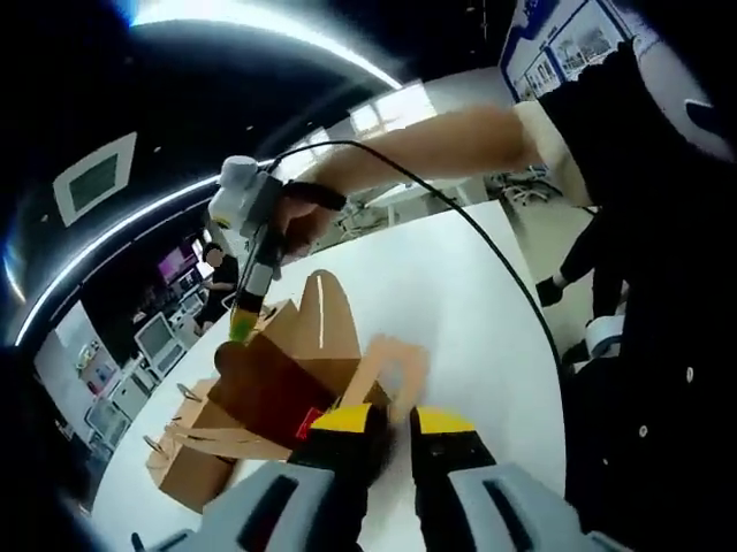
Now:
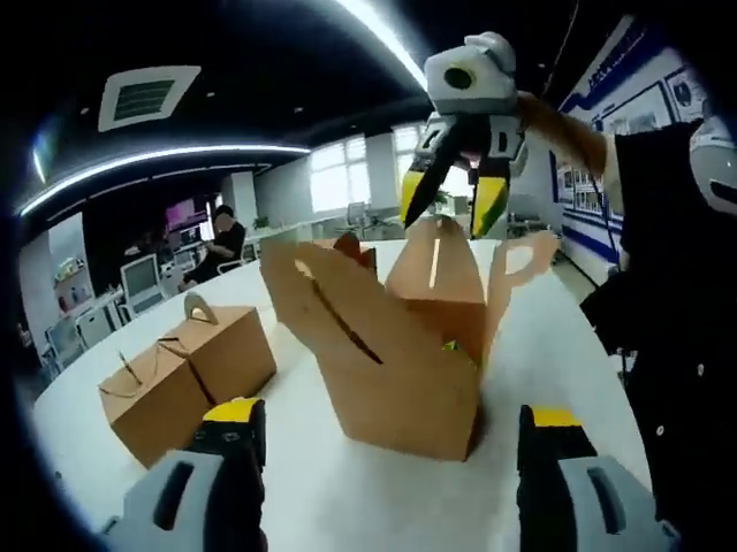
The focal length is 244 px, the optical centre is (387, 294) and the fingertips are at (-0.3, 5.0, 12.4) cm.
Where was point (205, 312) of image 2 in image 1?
[191, 393]
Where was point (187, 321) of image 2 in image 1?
[185, 400]
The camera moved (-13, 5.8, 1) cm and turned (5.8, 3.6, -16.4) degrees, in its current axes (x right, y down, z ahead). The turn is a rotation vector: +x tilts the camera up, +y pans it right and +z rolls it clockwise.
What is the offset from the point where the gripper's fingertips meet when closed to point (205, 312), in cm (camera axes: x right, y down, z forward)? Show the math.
In image 1: (191, 393)
Lens distortion: too large to triangulate
Depth ≈ 19.5 cm
Right of the camera ≈ -18.3 cm
Down from the camera ≈ 1.8 cm
Offset = (right, down, depth) - fingertips = (-18.3, 1.8, 19.5) - (-0.3, 5.0, 12.4) = (-18.0, -3.2, 7.1) cm
Would the fingertips close on that exact spot? no
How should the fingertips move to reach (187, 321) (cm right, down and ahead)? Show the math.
In image 1: (185, 400)
Lens distortion: too large to triangulate
Depth ≈ 20.3 cm
Right of the camera ≈ -22.4 cm
Down from the camera ≈ 3.0 cm
Offset = (right, down, depth) - fingertips = (-22.4, 3.0, 20.3) - (-0.3, 5.0, 12.4) = (-22.1, -2.0, 7.9) cm
Would the fingertips close on that exact spot? no
